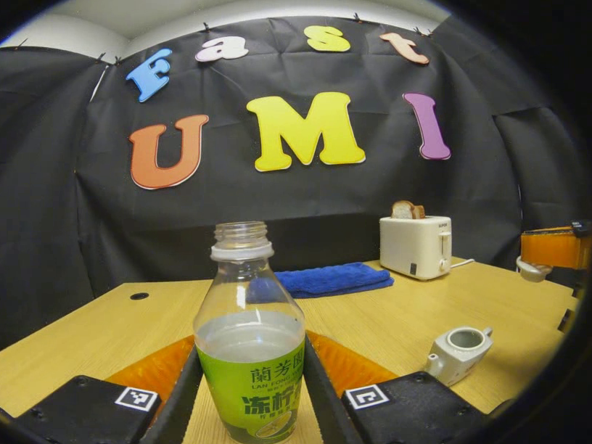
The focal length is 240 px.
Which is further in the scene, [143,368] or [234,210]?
[234,210]

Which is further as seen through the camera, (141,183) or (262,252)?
(141,183)

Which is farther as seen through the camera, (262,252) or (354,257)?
(354,257)

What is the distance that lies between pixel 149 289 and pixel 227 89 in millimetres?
757

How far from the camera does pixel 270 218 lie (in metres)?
0.615

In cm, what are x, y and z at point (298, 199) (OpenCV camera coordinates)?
(0.8, -7.0, 62.6)

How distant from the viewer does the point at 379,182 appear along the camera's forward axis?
2.148 ft

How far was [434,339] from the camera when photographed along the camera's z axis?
0.755 ft

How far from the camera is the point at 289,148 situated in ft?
2.075

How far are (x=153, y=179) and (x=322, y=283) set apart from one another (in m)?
0.590

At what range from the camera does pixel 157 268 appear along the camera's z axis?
60.3 cm

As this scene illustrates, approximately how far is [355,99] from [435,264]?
604 mm

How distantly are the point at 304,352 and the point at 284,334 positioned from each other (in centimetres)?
3.2

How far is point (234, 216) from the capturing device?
612 millimetres

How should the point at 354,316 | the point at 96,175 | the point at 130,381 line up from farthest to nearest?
the point at 96,175
the point at 354,316
the point at 130,381

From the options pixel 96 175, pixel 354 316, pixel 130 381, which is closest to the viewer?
pixel 130 381

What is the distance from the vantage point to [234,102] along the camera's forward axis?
63.5cm

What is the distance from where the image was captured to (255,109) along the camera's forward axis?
625mm

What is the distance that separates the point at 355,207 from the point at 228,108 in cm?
51.8

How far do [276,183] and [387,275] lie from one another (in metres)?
0.386

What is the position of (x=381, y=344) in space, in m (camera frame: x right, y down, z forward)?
(0.117, 0.168, 0.240)

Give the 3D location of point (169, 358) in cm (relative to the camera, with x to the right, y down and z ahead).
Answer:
(-6.4, 8.3, 8.9)

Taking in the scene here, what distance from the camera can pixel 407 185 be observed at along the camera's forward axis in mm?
680
